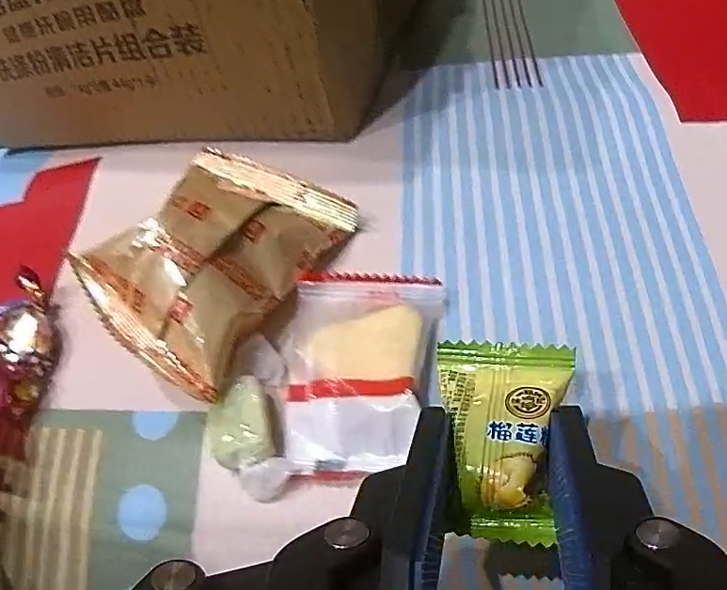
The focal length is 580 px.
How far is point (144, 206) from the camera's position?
0.751ft

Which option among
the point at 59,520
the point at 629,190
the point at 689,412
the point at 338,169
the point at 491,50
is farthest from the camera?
the point at 491,50

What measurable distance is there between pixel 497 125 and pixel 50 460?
0.20 meters

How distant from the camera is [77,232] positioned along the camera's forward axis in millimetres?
231

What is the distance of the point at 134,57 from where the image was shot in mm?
204

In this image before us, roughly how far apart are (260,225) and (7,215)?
17.1cm

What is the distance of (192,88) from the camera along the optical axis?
0.21m

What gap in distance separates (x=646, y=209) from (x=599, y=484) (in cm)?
12.4

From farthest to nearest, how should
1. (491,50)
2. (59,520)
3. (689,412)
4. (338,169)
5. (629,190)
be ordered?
(491,50) → (338,169) → (629,190) → (59,520) → (689,412)

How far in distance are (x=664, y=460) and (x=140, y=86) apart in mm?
229

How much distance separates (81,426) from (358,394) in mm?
101

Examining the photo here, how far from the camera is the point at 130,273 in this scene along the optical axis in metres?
0.16

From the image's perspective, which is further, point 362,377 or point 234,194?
point 234,194

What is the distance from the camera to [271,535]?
145mm

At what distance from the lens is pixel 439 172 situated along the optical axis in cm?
20.3

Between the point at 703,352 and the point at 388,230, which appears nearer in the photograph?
the point at 703,352

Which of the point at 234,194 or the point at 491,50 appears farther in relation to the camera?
the point at 491,50

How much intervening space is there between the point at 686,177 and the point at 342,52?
0.429 feet

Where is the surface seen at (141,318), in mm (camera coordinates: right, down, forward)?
(-65, 7, 161)

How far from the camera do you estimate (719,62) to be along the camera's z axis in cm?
21.1

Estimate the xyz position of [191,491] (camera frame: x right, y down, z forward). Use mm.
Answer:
(-52, 56, 157)

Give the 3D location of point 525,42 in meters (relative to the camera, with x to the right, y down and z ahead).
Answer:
(0.070, -0.116, 0.241)

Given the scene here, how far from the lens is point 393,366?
0.500 feet
